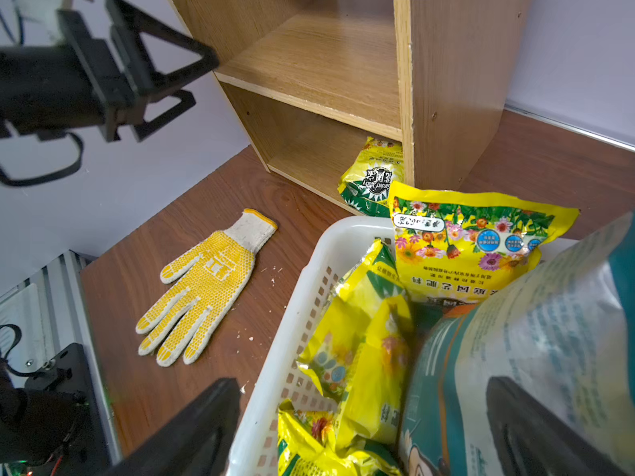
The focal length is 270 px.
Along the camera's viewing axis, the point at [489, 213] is 17.6 centimetres out.
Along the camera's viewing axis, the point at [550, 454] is 5.8 centimetres out.
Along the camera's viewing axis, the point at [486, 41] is 25.1 centimetres out.
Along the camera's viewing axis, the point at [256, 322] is 36.8 centimetres out.
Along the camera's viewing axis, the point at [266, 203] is 49.1 centimetres out.
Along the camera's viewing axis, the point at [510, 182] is 37.3 centimetres out.
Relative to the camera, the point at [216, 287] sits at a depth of 41.0 centimetres.
